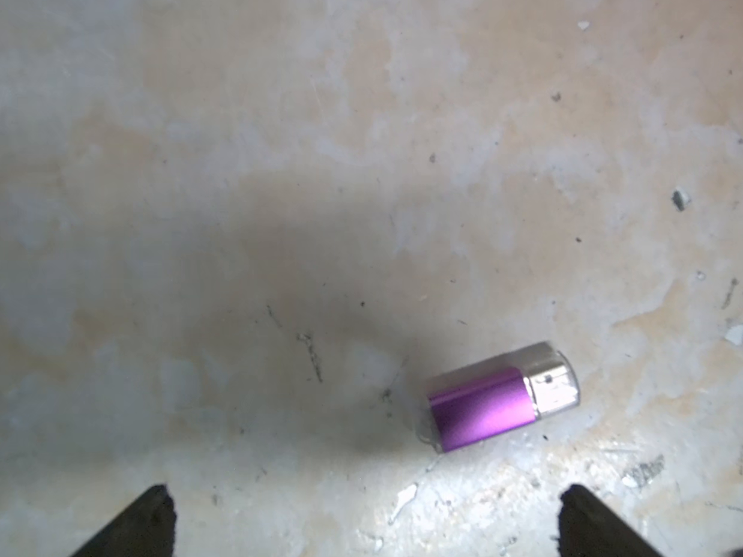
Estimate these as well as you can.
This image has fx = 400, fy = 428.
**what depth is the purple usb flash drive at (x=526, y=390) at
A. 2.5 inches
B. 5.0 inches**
B

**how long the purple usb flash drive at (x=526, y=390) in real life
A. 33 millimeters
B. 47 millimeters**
B

